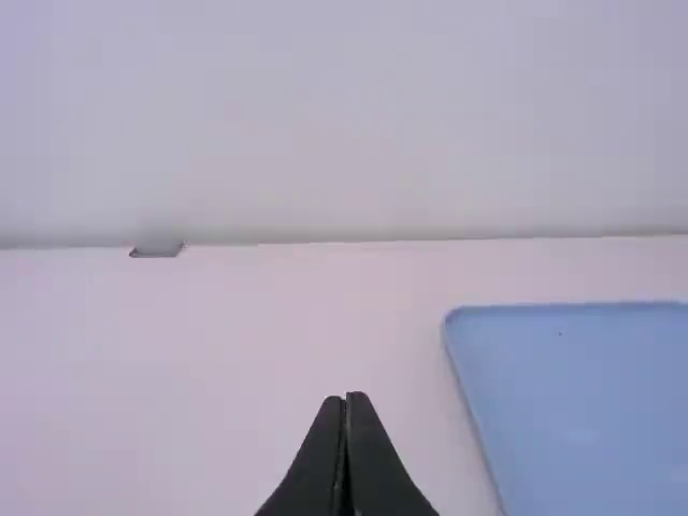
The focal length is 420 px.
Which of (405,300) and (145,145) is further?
(145,145)

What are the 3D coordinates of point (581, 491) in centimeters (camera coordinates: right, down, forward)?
(15.4, 15.0, 27.3)

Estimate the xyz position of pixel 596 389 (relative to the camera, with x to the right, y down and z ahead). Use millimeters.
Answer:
(209, 105, 348)

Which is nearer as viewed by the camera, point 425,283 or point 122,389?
point 122,389

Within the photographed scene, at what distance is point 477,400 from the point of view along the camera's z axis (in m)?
0.337

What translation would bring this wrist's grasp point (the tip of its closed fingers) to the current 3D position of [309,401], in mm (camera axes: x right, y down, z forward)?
(-31, 79, 252)

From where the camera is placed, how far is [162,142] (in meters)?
0.534

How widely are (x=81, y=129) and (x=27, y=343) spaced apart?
27.3 centimetres

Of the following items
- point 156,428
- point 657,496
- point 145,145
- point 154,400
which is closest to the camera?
point 657,496

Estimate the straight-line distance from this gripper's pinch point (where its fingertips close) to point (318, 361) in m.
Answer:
0.297

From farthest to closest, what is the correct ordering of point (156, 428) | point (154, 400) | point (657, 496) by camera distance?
point (154, 400) > point (156, 428) > point (657, 496)

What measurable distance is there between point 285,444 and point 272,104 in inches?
15.20

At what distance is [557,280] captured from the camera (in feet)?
1.637

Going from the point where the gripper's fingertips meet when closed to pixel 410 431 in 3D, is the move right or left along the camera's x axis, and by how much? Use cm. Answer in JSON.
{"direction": "right", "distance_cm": 4.9}

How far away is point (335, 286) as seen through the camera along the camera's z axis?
49.2 centimetres

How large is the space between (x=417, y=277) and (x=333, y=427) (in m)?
0.440

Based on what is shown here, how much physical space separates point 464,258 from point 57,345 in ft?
1.520

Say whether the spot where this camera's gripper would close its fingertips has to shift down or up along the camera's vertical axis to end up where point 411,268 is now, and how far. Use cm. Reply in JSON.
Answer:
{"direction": "up", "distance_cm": 2.9}

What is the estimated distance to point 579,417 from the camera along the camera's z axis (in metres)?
0.323

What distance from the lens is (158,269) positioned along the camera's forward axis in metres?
0.528

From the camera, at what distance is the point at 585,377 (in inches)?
14.15

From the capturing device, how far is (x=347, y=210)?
1.911ft

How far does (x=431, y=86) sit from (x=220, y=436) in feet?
1.431

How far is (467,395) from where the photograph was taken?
338 millimetres

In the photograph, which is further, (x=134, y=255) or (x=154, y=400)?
(x=134, y=255)

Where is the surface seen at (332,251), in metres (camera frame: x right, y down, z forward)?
(-0.017, -0.016, 0.563)

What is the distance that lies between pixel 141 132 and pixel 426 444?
486mm
